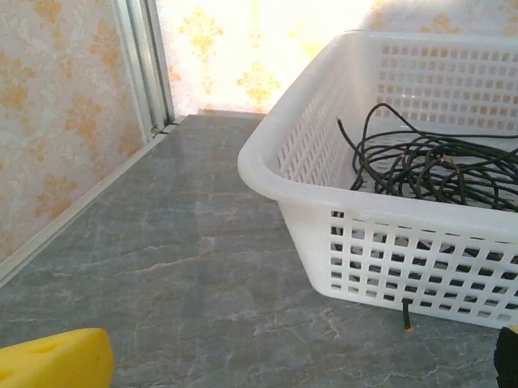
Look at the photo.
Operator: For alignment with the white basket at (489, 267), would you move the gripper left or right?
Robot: Right.
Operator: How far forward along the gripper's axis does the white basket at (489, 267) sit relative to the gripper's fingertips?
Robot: 85 mm.
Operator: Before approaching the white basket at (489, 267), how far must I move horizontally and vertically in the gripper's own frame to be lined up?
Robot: Right by 90 mm, down by 36 mm.
